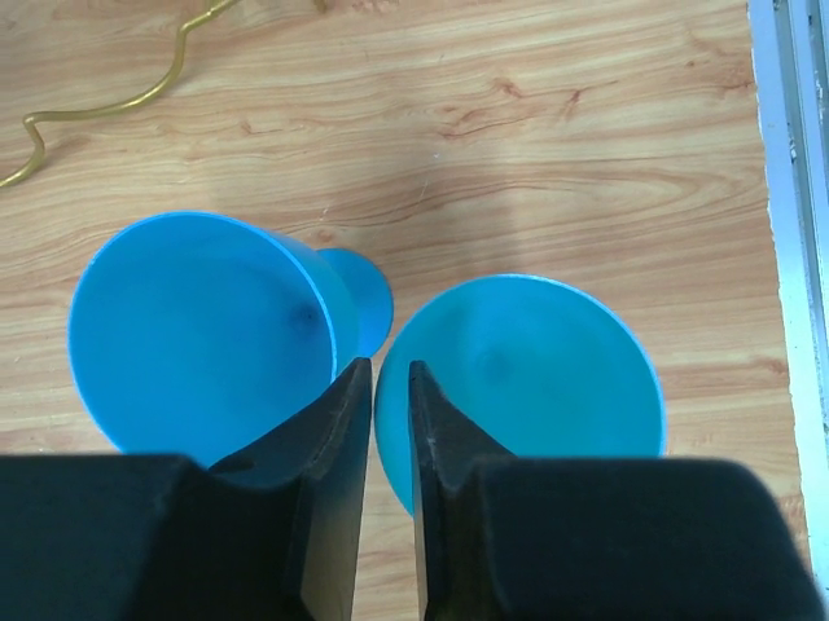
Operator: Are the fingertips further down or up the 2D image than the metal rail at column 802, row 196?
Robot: down
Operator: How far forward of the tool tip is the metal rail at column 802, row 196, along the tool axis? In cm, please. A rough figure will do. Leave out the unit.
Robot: 16
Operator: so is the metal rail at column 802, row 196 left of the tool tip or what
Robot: no
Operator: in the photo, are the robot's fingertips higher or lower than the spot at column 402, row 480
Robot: higher
